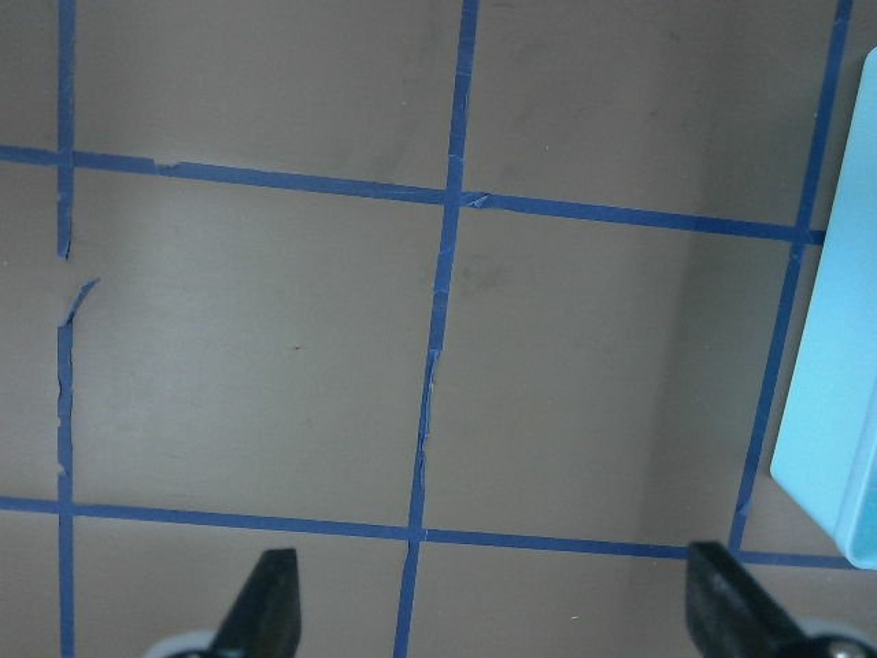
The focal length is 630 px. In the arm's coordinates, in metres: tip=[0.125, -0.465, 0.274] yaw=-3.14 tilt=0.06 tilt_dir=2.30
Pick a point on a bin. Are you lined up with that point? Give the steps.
Bin: pixel (833, 370)
Spot straight below the gripper: (444, 358)
Gap right in the picture ≈ 0.245 m
Gap up in the picture ≈ -0.004 m
Picture right, in the arm's axes = (cos(yaw), sin(yaw)) = (cos(-3.14), sin(-3.14)) = (-1.000, -0.002)
Picture up, in the arm's axes = (-sin(yaw), cos(yaw)) = (0.002, -1.000)
Move = gap right × picture right + gap up × picture up = 0.245 × (-1.000, -0.002) + (-0.004) × (0.002, -1.000) = (-0.245, 0.004) m
New position = tip + move = (0.125, -0.465) + (-0.245, 0.004) = (-0.120, -0.461) m
Distance to move = √((-0.245)² + 0.004²) = 0.245 m
Lined up (within 0.02 m)? 0.245 ≥ 0.02, so no
